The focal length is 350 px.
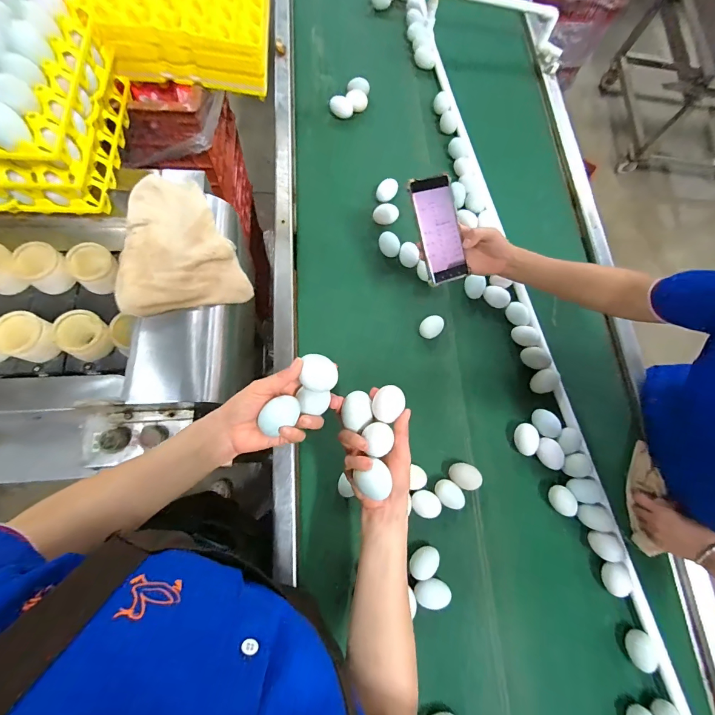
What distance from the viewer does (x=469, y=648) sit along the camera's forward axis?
1.844ft

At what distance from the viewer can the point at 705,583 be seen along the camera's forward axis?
0.633 meters

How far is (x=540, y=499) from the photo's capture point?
646 millimetres

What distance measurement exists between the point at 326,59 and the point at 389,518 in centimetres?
114.2

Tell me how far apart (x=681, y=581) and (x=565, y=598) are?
9.95 inches

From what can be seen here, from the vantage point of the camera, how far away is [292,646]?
23.8cm

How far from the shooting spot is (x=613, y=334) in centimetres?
78.9

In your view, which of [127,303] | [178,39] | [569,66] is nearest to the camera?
[127,303]

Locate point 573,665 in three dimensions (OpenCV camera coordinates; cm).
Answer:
(37.1, 52.8, 59.3)

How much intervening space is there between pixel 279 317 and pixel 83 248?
312 mm

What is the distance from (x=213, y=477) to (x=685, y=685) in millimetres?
1332

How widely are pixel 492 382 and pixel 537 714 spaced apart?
0.549 m

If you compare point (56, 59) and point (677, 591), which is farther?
point (677, 591)

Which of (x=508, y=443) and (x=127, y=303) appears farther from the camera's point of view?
(x=508, y=443)

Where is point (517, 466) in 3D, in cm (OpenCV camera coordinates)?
(30.5, 20.8, 65.7)

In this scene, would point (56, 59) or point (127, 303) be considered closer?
point (127, 303)

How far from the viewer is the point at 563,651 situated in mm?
595

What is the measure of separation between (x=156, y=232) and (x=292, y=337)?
0.935 feet

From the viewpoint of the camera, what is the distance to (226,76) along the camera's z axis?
0.648m

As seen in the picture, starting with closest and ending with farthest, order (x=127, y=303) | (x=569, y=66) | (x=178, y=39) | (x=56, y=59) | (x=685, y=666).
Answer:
(x=127, y=303) < (x=56, y=59) < (x=178, y=39) < (x=685, y=666) < (x=569, y=66)

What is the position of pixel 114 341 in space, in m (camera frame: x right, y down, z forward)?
(-0.348, -0.023, 0.495)

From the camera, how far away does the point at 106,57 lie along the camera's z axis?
573mm

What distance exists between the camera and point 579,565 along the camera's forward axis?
2.050 feet
